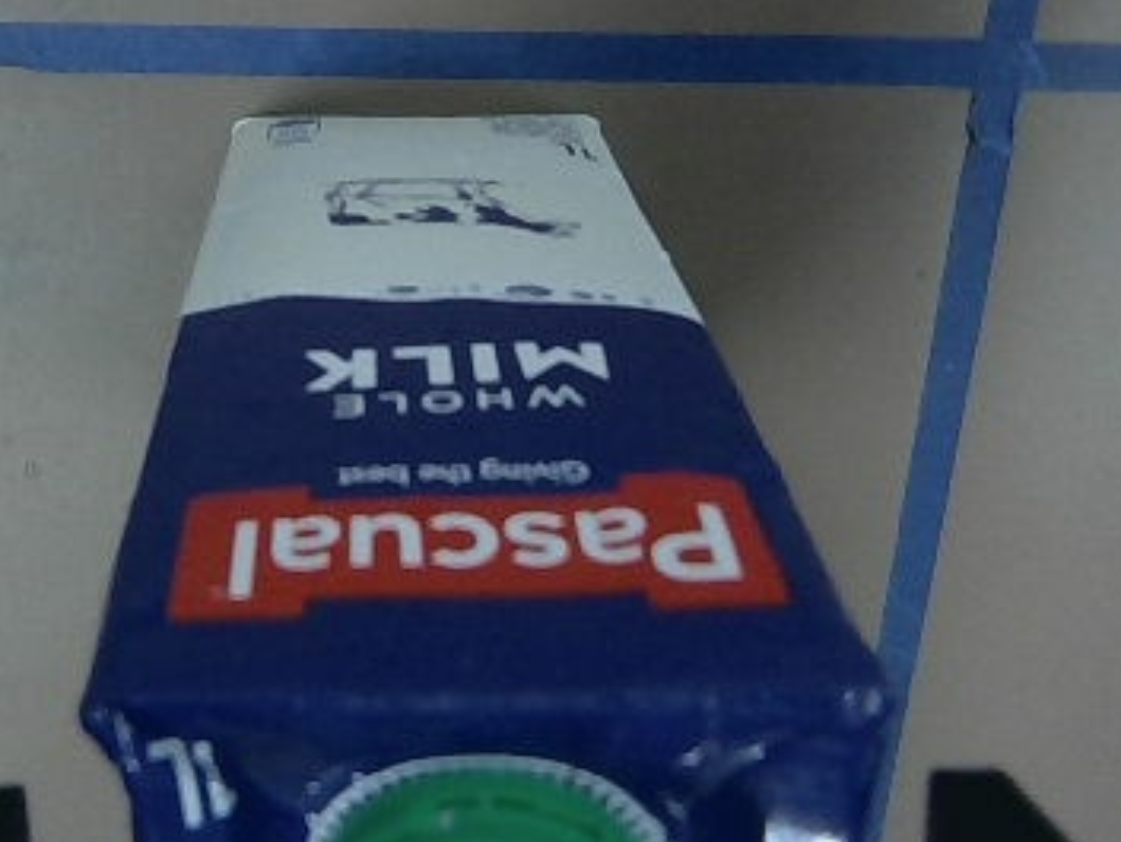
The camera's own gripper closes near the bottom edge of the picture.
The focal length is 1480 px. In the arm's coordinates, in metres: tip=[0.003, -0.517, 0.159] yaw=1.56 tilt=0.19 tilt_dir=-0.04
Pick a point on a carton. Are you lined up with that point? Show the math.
Carton: pixel (490, 703)
Where the gripper would land: (418, 317)
Error right in the picture: about 0.001 m
Error up in the picture: about 0.030 m, after correcting for the viewing angle (in raw pixels, the point is below the landing spot)
Picture right, in the arm's axes = (cos(yaw), sin(yaw)) = (cos(1.56), sin(1.56)) = (0.011, 1.000)
Picture up, in the arm's axes = (-sin(yaw), cos(yaw)) = (-1.000, 0.011)
Move = error right * picture right + error up * picture up = 0.001 * (0.011, 1.000) + 0.030 * (-1.000, 0.011) = (-0.030, 0.001) m
New position = tip + move = (0.003, -0.517) + (-0.030, 0.001) = (-0.027, -0.516) m
Distance to move = sqrt((-0.030)^2 + 0.001^2) = 0.030 m
Lined up (within 0.02 m)? 0.030 >= 0.02, so no
